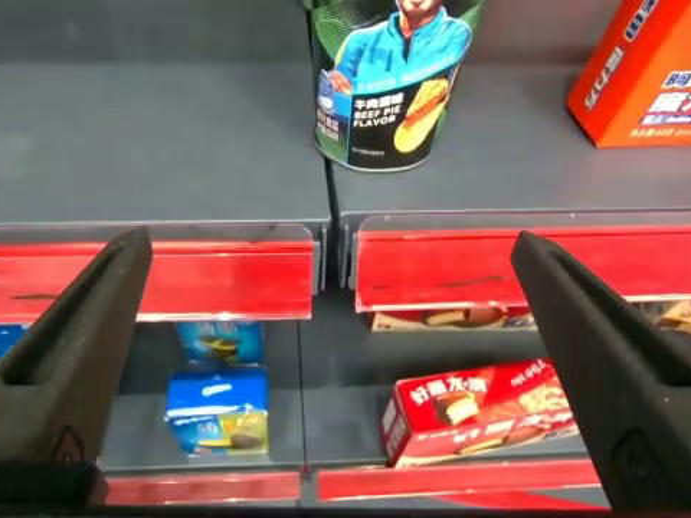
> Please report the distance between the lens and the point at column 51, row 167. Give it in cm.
22.0 centimeters or so.
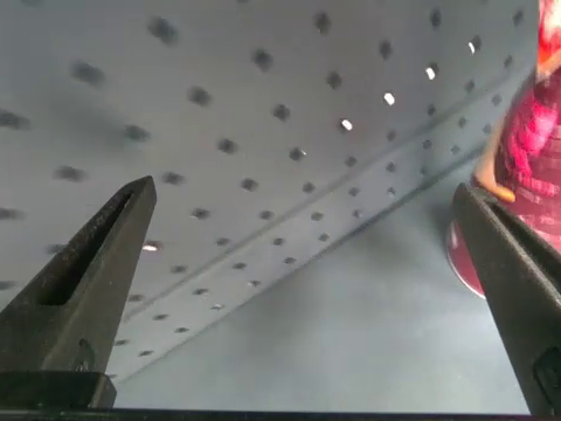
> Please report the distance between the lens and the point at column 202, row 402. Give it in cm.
20.7 centimeters or so.
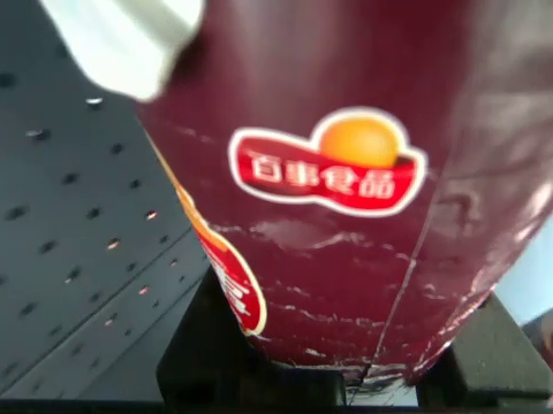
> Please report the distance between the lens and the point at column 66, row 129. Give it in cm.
15.7 centimeters or so.
